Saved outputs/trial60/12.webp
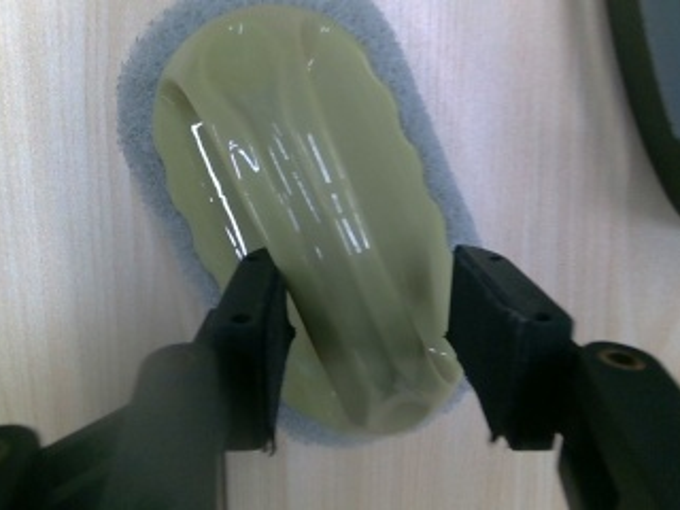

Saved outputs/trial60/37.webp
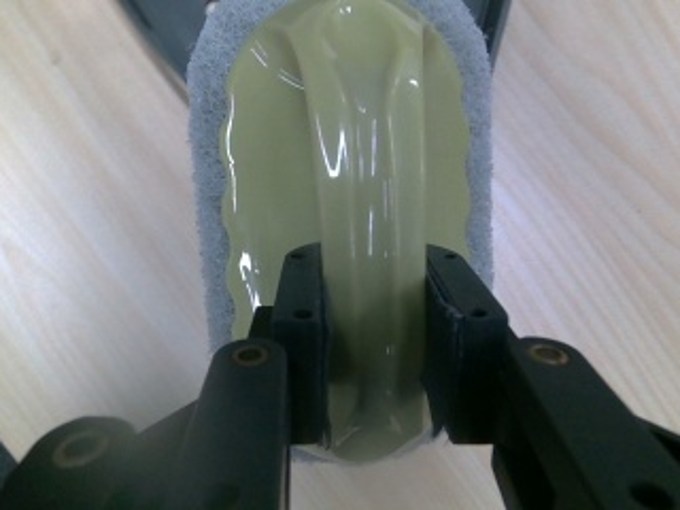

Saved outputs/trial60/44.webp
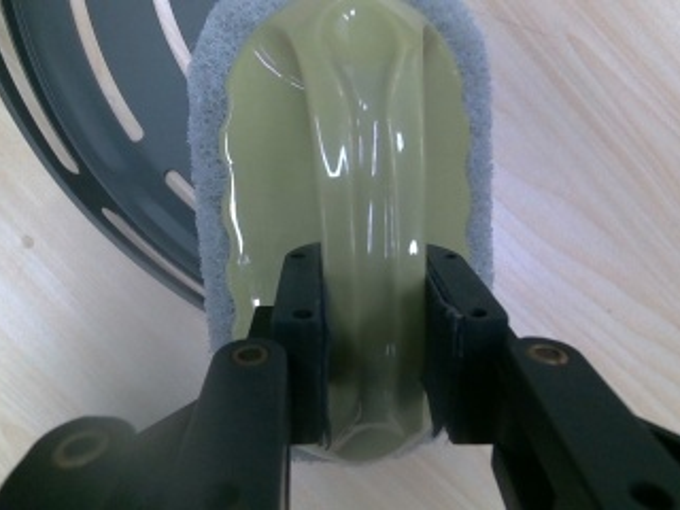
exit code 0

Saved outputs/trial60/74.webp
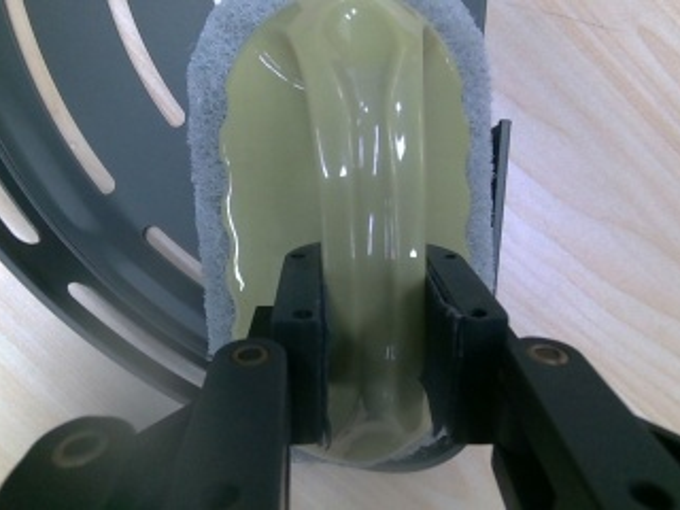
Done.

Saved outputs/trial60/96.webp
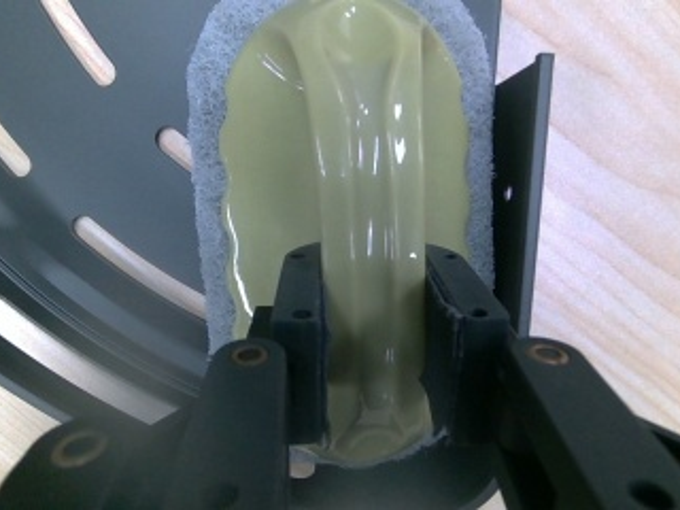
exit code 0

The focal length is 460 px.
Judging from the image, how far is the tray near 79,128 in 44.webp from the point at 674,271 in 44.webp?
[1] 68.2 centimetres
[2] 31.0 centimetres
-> [2] 31.0 centimetres
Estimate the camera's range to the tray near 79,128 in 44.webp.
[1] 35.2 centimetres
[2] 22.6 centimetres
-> [2] 22.6 centimetres
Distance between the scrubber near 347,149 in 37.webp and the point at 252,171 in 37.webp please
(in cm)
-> 3.4 centimetres
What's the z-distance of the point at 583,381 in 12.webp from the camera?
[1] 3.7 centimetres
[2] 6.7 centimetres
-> [2] 6.7 centimetres
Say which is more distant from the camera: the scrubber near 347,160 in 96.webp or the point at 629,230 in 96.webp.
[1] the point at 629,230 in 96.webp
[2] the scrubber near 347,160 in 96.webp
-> [1] the point at 629,230 in 96.webp
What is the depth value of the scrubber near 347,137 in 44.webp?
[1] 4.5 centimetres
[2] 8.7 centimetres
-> [2] 8.7 centimetres
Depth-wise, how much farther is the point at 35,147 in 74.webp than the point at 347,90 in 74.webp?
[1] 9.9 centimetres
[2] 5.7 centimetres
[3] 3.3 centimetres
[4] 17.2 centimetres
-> [1] 9.9 centimetres
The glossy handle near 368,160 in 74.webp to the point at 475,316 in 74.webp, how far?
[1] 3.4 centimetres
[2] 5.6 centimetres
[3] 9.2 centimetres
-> [1] 3.4 centimetres
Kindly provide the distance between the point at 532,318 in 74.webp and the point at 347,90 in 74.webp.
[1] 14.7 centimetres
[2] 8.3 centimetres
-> [1] 14.7 centimetres
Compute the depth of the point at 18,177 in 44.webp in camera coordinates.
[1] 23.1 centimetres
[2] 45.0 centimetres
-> [1] 23.1 centimetres
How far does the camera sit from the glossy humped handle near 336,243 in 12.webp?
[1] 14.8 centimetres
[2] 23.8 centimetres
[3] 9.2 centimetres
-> [3] 9.2 centimetres
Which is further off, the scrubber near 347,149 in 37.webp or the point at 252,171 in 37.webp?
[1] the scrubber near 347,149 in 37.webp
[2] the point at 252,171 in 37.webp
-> [2] the point at 252,171 in 37.webp
